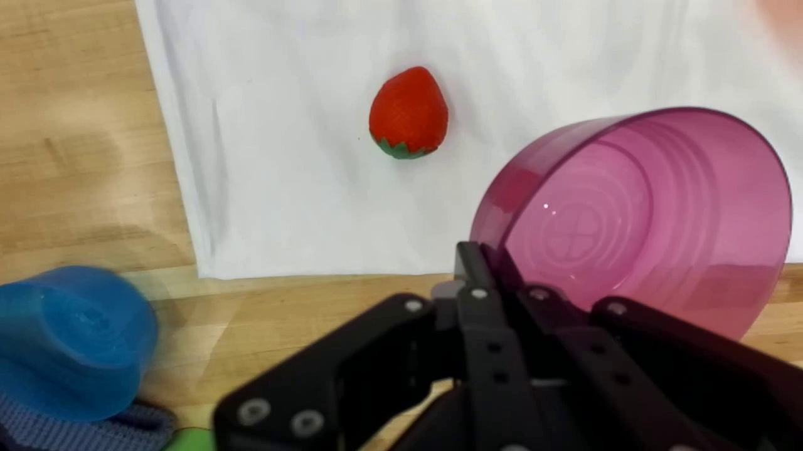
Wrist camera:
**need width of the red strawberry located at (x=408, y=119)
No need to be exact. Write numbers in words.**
five centimetres

